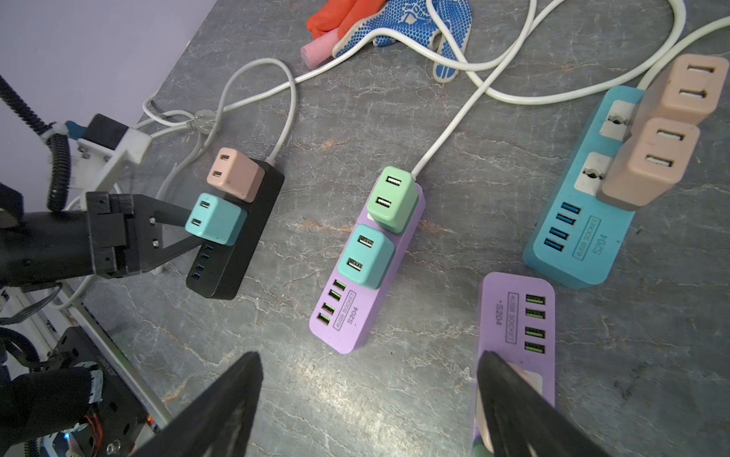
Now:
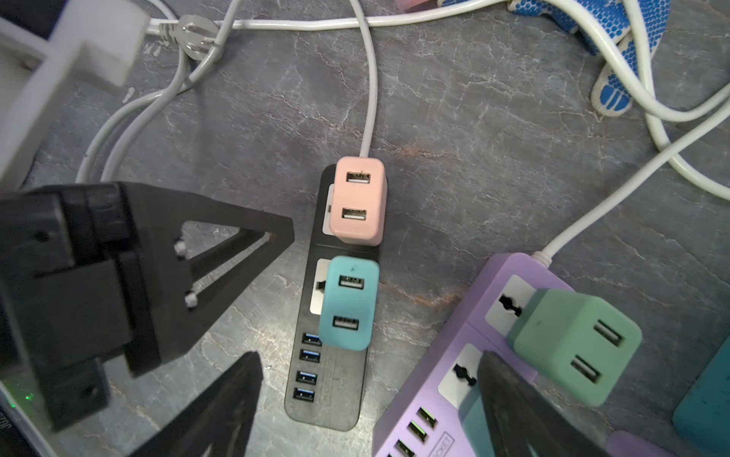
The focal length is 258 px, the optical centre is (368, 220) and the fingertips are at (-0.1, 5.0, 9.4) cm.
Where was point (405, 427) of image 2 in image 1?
[327, 294]
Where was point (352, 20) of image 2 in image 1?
[286, 83]
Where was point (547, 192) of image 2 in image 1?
[415, 140]
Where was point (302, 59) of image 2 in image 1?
[264, 115]
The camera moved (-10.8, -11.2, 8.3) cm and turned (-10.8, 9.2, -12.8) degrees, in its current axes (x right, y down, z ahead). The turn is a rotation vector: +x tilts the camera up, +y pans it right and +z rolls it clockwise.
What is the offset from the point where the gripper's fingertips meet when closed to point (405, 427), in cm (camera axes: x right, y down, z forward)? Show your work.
In image 1: (327, 294)
Lens distortion: small
Corrected for the turn = (327, 294) rotated by (10.8, -9.2, 12.8) degrees = (275, 230)
Parallax in y = 230 − 427 = -197 px
Pixels from centre = 230 − 220 = 10 px
Depth = (focal length × move down − pixels from centre × move ahead) / parallax = (258 × (-11.2) − 10 × 8.3) / (-197) = (-2889.6 − 83) / (-197) = -2972.6 / (-197) = 15.1 cm
Right of the camera ≈ 2.1 cm
Down from the camera ≈ 11.4 cm
Offset = (right, down, depth) − fingertips = (2.1, 11.4, 15.1) − (-0.1, 5.0, 9.4) = (2.2, 6.4, 5.7) cm
Between the fingers? no
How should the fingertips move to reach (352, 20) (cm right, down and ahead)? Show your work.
In image 1: (286, 83)
Lens distortion: small
Corrected for the turn = (286, 83) rotated by (10.8, -9.2, 12.8) degrees = (268, -23)
Parallax in x = 268 − 352 = -84 px
Pixels from centre = 268 − 368 = -100 px
Depth = (focal length × move right − pixels from centre × move ahead) / parallax = (258 × (-10.8) − (-100) × 8.3) / (-84) = (-2786.4 − (-830)) / (-84) = -1956.4 / (-84) = 23.3 cm
Right of the camera ≈ -1.5 cm
Down from the camera ≈ -16.9 cm
Offset = (right, down, depth) − fingertips = (-1.5, -16.9, 23.3) − (-0.1, 5.0, 9.4) = (-1.4, -21.9, 13.9) cm
Between the fingers? no
